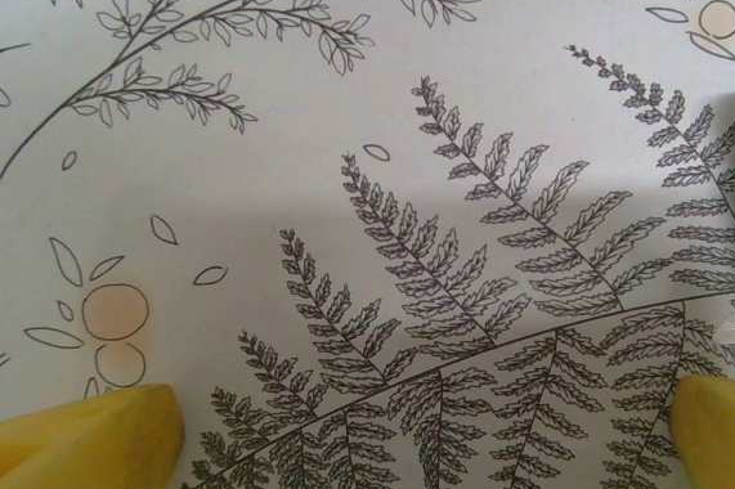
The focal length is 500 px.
<question>Determine if the end effector, advanced 10 mm along its pointing direction, would still be short of the fern-printed table cover at column 386, row 102.</question>
<answer>yes</answer>
<question>Tell me the sideways offset of the fern-printed table cover at column 386, row 102 relative to the end effector. No need to be exact.</question>
<answer>7 mm left</answer>
